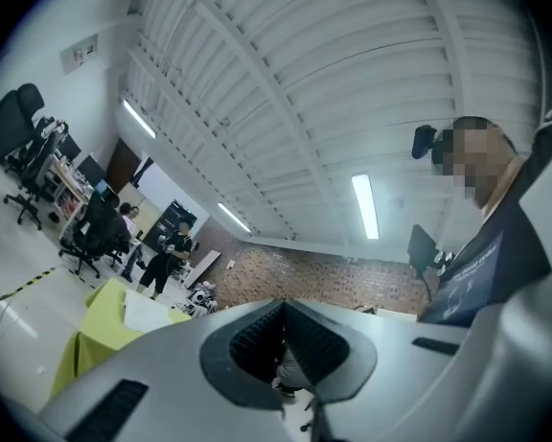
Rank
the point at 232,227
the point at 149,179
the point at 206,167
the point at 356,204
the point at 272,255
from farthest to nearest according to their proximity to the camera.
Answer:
the point at 149,179 → the point at 232,227 → the point at 272,255 → the point at 206,167 → the point at 356,204

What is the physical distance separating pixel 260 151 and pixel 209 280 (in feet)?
15.249

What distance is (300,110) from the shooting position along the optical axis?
148.2 cm

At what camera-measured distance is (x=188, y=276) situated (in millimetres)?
4660

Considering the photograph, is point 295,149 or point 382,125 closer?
point 382,125

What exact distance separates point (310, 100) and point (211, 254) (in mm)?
6008

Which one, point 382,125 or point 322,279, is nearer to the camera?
point 382,125

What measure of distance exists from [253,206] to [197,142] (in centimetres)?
196.5

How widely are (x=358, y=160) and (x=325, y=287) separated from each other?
7.399 feet

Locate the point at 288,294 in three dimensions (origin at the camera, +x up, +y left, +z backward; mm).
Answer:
(-1574, -270, -2871)

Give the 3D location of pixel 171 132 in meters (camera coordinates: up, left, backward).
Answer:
(2.091, 2.470, -2.732)

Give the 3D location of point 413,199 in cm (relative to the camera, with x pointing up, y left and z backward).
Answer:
(31.9, -193.3, -157.2)

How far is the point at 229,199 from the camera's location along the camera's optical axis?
13.435 ft

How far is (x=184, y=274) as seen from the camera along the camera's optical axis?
4716 millimetres

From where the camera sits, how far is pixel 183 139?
9.115 feet

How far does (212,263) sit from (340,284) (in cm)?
475.2

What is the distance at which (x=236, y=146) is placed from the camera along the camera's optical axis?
7.740 feet

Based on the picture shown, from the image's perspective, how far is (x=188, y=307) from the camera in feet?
9.158

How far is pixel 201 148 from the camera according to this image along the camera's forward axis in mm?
2776

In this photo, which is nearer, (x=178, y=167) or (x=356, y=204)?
(x=356, y=204)

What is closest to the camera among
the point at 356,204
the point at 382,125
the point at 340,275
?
the point at 382,125

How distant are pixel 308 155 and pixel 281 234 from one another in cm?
288.2

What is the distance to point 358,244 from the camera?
2.718 metres
